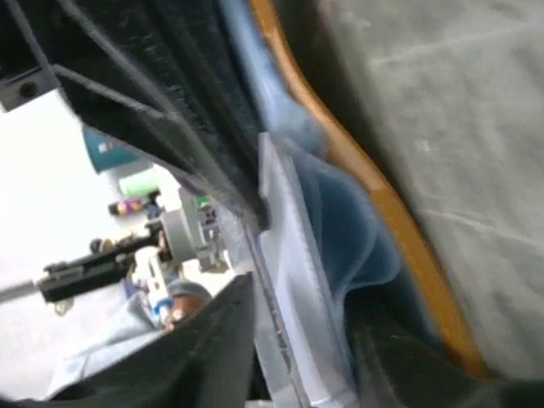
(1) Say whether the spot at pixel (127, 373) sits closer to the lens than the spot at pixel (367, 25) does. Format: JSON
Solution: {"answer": true}
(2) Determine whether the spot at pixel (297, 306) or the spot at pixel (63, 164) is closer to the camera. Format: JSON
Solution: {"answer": "spot at pixel (297, 306)"}
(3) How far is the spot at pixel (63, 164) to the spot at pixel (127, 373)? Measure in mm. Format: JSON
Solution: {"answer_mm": 3021}
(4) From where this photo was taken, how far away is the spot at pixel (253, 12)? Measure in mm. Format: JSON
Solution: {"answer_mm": 137}
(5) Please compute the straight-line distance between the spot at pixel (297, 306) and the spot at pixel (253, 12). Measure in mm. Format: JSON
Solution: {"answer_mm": 71}
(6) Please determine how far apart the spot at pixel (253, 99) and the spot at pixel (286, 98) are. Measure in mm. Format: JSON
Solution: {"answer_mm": 19}
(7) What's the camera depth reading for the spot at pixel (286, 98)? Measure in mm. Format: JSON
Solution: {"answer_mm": 132}
